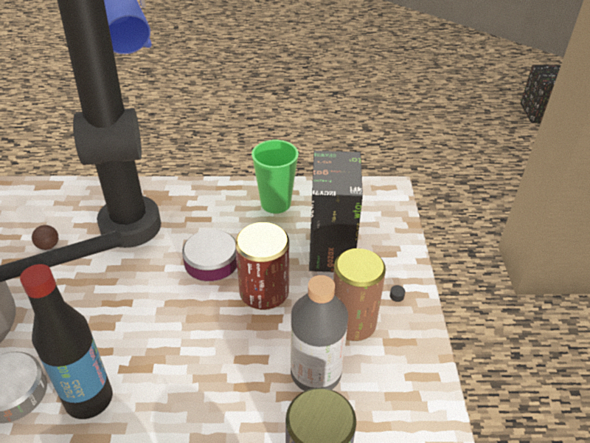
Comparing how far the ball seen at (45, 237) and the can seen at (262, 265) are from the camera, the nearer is the can.
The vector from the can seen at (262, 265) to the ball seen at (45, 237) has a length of 36.7 cm.
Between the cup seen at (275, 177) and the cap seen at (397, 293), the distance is 26.3 cm.
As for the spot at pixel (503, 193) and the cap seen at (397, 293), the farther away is the spot at pixel (503, 193).
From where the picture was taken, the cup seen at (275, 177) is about 93.8 cm away.
